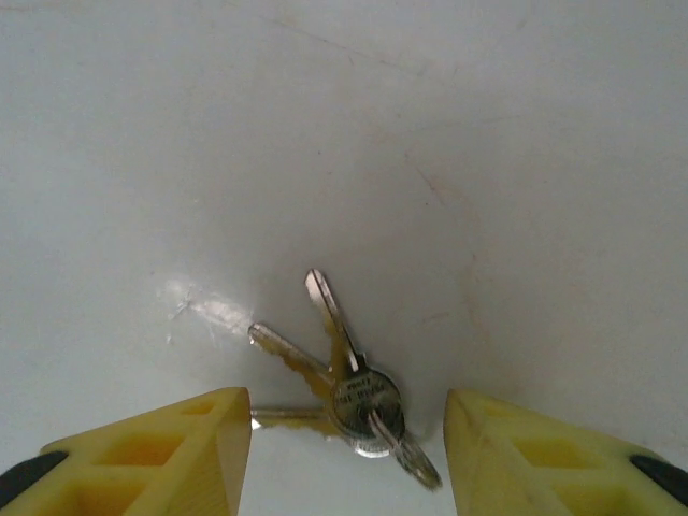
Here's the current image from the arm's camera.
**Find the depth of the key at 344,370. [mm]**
97

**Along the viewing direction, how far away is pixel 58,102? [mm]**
97

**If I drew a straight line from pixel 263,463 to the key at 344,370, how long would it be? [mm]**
36

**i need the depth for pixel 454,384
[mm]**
94

